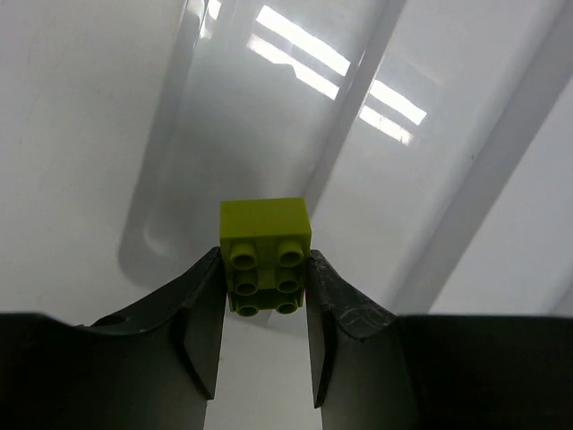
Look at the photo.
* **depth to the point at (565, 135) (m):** 0.19
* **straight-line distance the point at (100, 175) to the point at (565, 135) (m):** 0.25
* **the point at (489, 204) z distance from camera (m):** 0.20
